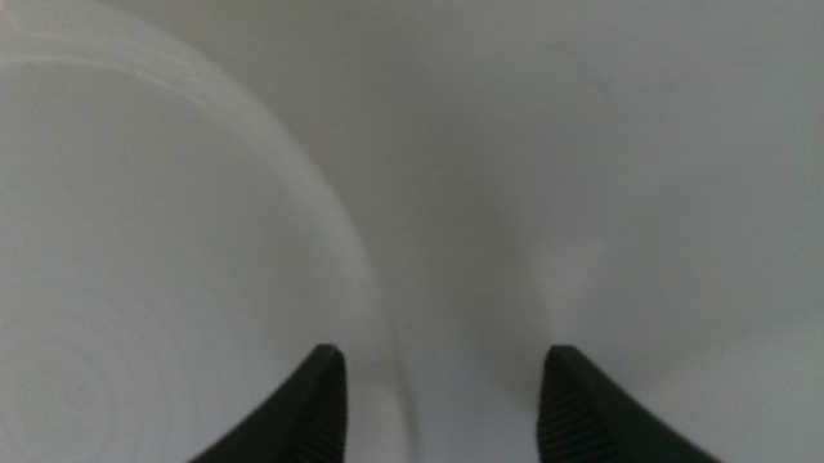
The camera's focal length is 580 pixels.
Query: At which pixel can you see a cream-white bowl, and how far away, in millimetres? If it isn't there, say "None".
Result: 153,257, 142 mm
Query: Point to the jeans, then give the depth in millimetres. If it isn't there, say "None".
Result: None
